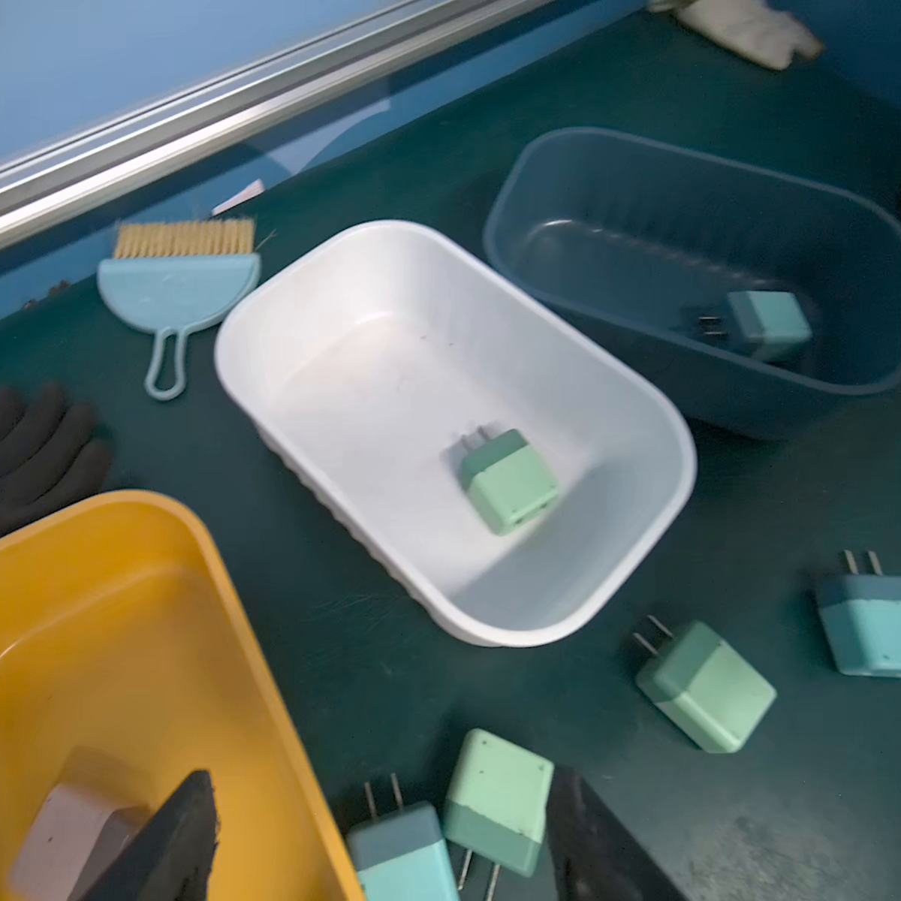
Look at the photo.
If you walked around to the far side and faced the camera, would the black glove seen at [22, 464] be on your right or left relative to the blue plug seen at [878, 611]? right
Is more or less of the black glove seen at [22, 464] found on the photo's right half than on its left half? less
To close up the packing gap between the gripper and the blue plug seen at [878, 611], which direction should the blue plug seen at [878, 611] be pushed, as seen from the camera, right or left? left
